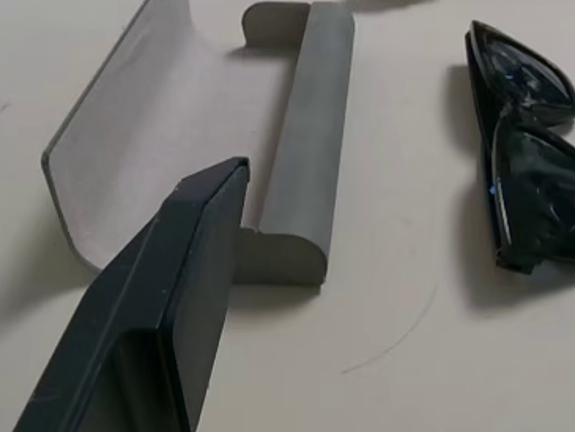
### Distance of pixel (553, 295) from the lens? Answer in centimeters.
20.9 cm

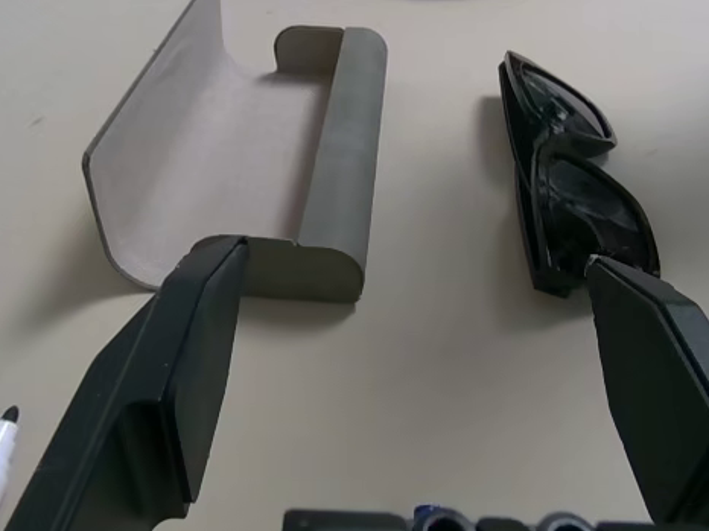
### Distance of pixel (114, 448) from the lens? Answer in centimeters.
7.7 cm

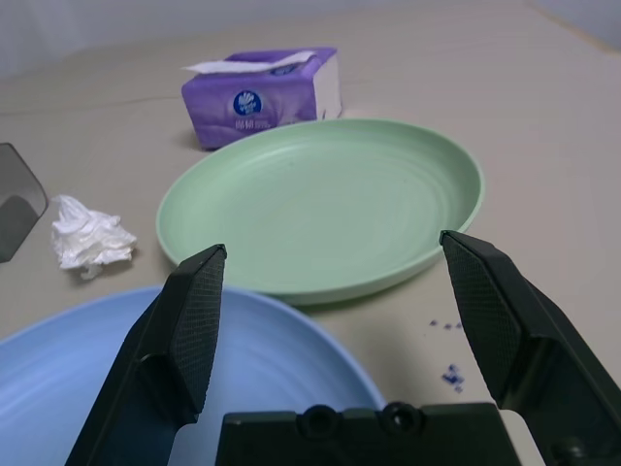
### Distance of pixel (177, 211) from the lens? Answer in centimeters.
24.6 cm

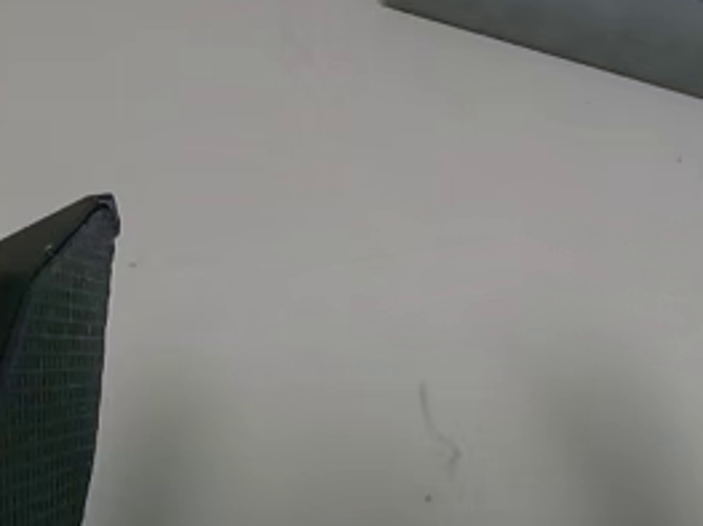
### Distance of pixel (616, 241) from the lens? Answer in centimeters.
24.4 cm

